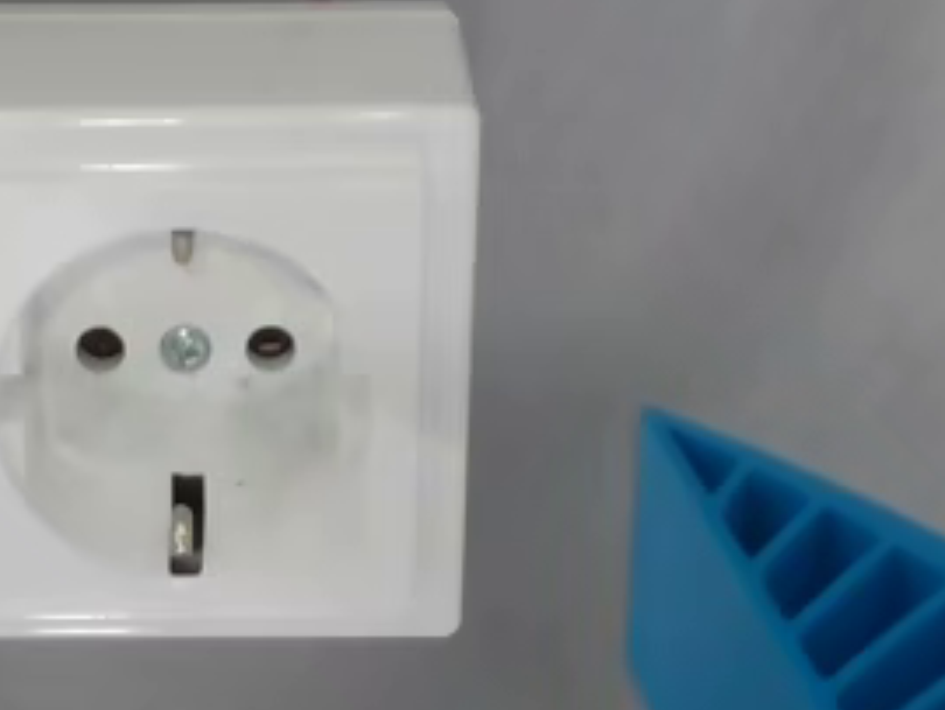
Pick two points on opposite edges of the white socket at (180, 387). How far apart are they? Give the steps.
Physical size ≈ 7.0 cm
Edges: (180, 8), (180, 631)
Apparent size = 631 - 8 = 623 px
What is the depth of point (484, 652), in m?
0.29
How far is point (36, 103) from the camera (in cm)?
21.0
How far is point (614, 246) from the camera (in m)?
0.26
